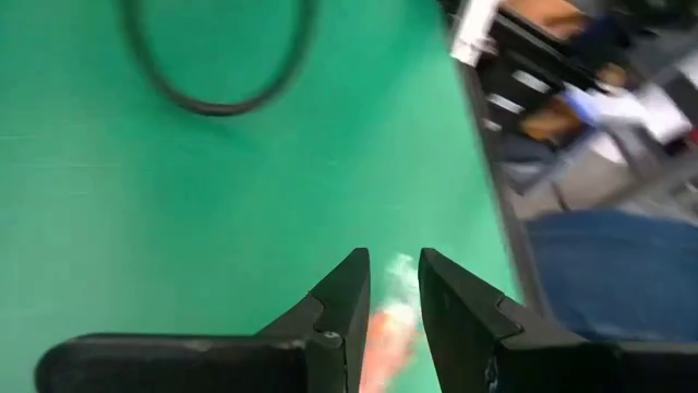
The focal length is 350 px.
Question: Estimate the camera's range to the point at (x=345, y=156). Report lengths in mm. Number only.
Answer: 201

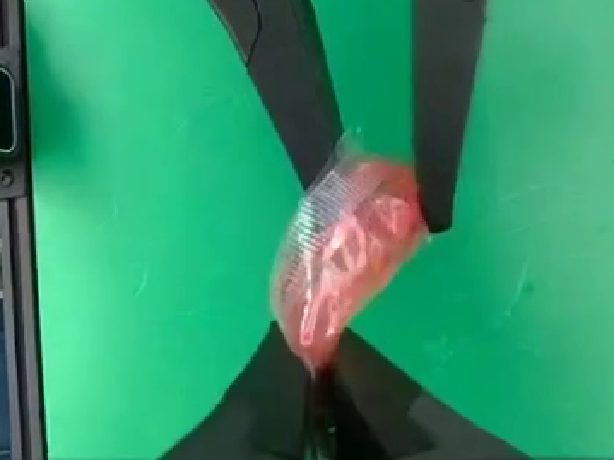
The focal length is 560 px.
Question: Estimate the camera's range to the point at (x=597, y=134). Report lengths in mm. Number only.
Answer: 208

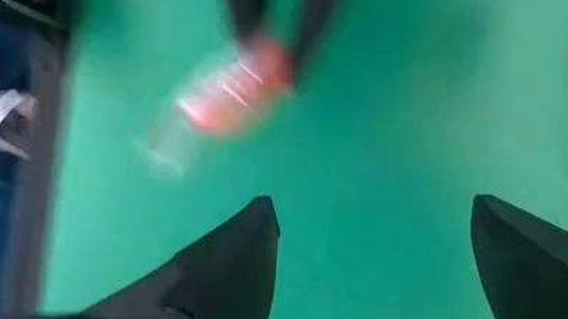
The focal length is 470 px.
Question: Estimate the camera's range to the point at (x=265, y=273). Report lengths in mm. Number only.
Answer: 91

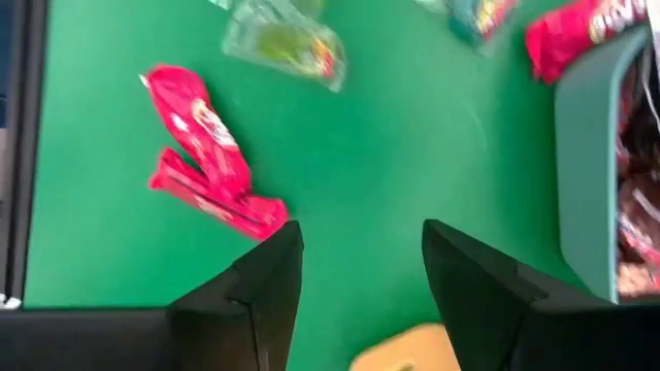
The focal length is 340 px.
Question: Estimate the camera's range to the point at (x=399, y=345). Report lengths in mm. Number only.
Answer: 219

